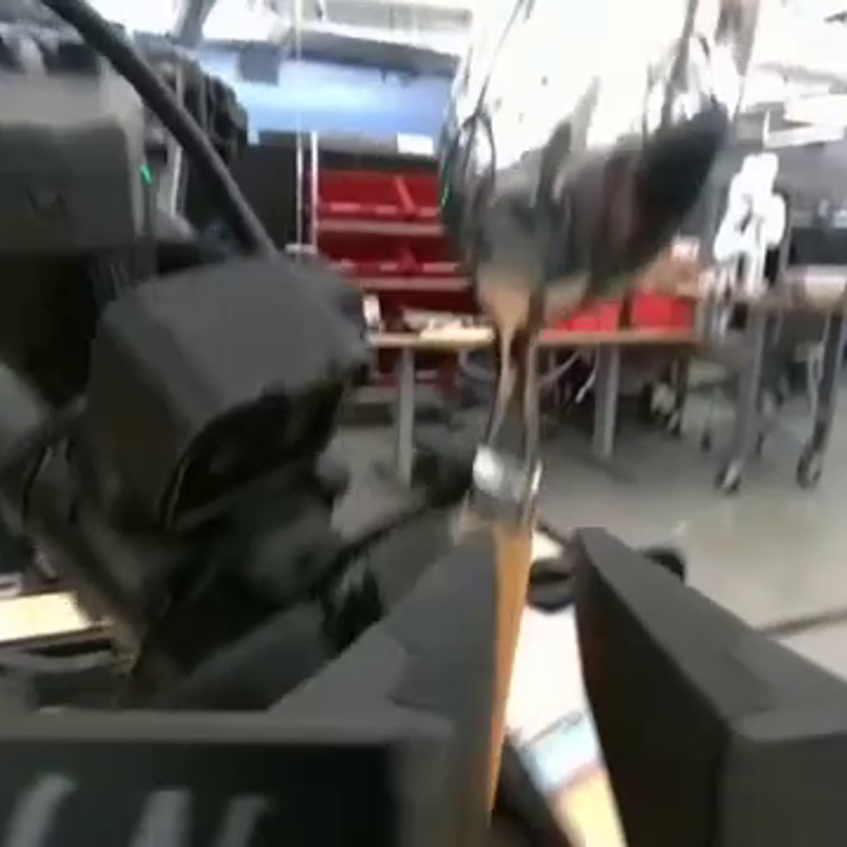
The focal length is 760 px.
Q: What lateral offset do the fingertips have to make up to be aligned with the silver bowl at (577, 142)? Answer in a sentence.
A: That's 0.4 cm right.
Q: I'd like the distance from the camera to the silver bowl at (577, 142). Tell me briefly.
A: Estimated at 9.0 cm.
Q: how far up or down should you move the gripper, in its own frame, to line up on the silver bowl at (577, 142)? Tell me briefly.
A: Should be 5.6 cm up.
